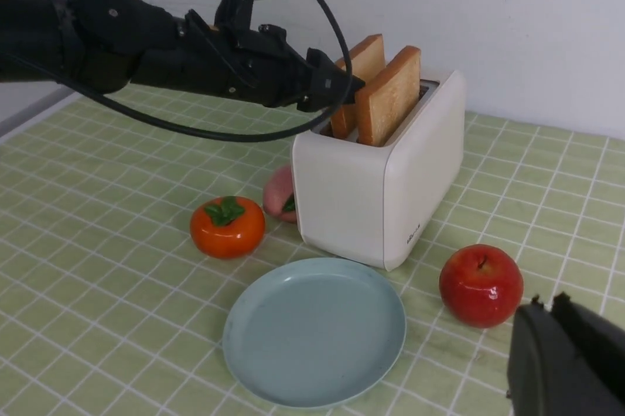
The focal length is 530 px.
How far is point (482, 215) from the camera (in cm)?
67.7
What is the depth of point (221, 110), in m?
0.965
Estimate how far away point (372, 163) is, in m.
0.499
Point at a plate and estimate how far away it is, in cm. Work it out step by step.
Pixel: (316, 321)
Edge pixels: (224, 333), (405, 333)
Apparent size = 405 - 224 = 181 px
Real size: about 18.7 cm
Depth = focal length * real size / apparent size = 530 * 18.7 / 181 = 54.8 cm
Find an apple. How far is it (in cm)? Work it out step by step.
Pixel: (480, 274)
Edge pixels: (452, 314), (510, 257)
Apparent size = sqrt((510 - 452)^2 + (314 - 257)^2) = 81 px
Real size: about 7.9 cm
Depth = focal length * real size / apparent size = 530 * 7.9 / 81 = 51.7 cm
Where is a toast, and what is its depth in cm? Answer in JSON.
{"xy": [386, 98], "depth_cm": 52.3}
